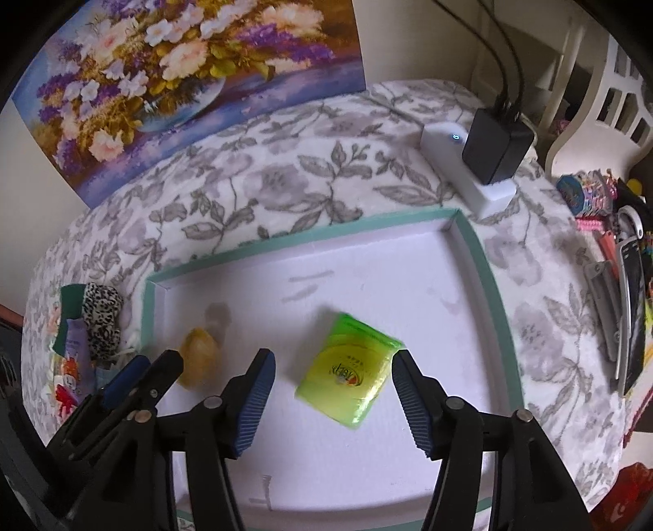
What's the camera depth reading for the yellow soft ball at column 199, row 361? Give it in cm. -> It's about 17.1 cm away.
How far does the green tissue packet at column 349, row 374 lie from the point of view of this shot? Give it in cm. -> Estimated at 14.9 cm.
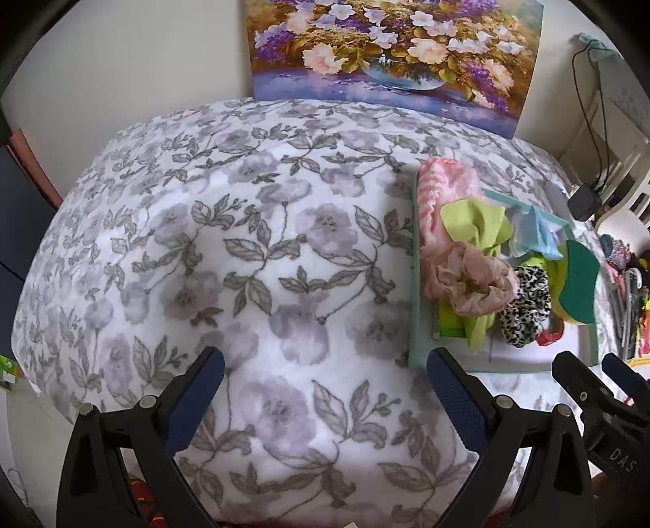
What's the camera depth reading for the leopard-print scrunchie at column 526, row 309? Give it in cm. -> It's about 19.0 cm away.
How far does the pink knitted cloth at column 443, row 183 lie from the point of view of this shot? Give it in cm. -> Estimated at 23.7 cm.
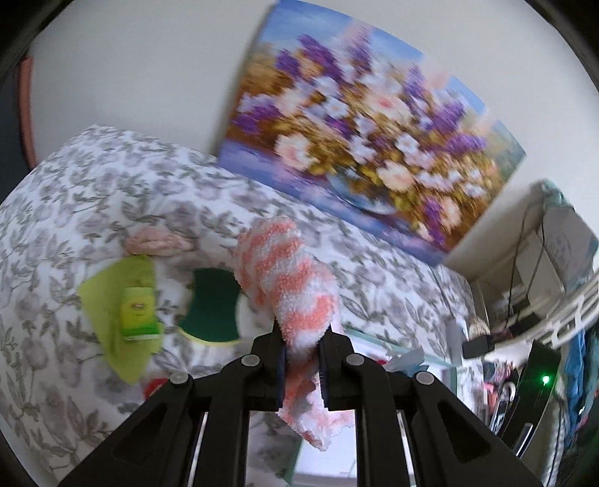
What's the camera depth reading for the pink-striped towel at column 288, row 277? Give it in cm. -> It's about 10.8 cm away.
How far does the point at column 378, row 253 lie from the point of view of this shot? Give it in cm. -> Estimated at 47.4 cm.
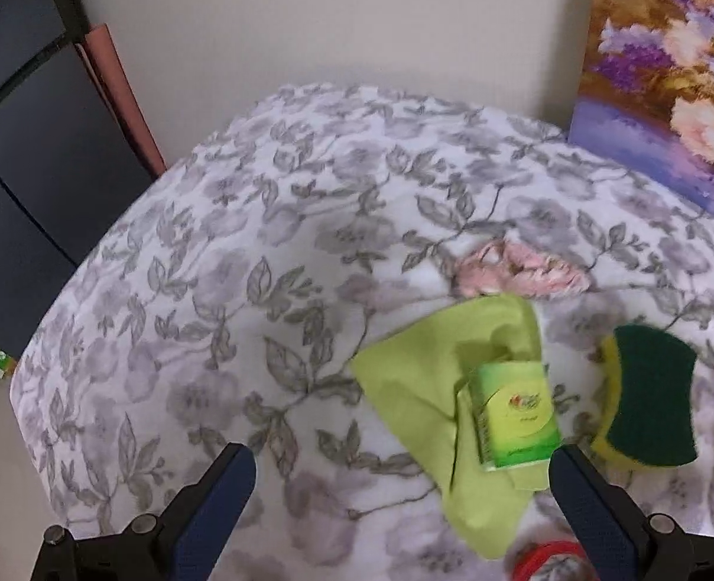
What's the camera depth reading for the point at column 617, row 84? Give it in cm. -> It's about 27.9 cm away.
How far does the point at column 305, row 100 lie from the point of view of this shot? Give it in cm. -> Estimated at 53.1 cm.
